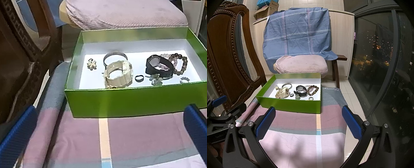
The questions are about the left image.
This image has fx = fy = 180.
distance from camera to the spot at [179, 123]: 29.2 centimetres
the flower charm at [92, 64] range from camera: 41.6 centimetres
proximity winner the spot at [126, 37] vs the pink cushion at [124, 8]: The spot at [126, 37]
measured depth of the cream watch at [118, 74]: 37.4 centimetres
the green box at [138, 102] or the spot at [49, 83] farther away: The spot at [49, 83]
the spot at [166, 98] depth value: 28.1 centimetres
